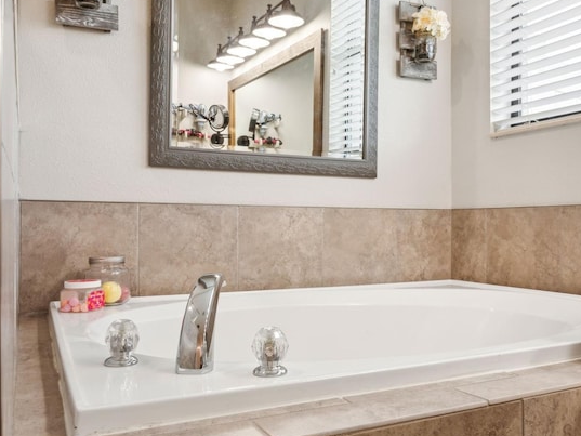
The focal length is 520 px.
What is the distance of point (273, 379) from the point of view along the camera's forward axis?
0.85m

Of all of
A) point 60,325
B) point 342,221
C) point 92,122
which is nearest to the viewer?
point 60,325

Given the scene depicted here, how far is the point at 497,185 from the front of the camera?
2.22 m

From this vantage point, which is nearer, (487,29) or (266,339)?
(266,339)

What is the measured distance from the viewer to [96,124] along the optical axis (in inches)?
72.7

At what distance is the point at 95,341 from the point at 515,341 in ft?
4.22

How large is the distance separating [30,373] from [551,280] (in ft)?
5.86

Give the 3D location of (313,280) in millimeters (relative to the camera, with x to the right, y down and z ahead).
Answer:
(95, 261, 2156)

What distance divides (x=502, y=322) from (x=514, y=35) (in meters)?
1.21

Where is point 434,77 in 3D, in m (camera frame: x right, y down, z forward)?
(0.67, -0.66, 2.40)

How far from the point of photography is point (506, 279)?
2.17 m

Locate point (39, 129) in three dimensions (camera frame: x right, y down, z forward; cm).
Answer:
(-84, -30, 177)

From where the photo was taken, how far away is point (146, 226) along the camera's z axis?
1904mm

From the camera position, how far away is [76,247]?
182 cm

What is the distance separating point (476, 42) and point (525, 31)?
0.84 ft

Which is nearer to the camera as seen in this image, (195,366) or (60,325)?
(195,366)

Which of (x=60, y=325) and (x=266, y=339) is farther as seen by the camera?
(x=60, y=325)

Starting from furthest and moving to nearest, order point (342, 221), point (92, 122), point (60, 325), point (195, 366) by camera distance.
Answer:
point (342, 221) > point (92, 122) > point (60, 325) > point (195, 366)

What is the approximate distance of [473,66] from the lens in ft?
7.70

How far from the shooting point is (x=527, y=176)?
208 centimetres

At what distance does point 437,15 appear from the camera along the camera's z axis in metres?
2.21

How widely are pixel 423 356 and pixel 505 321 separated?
0.91 meters

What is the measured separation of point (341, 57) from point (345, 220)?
69 centimetres
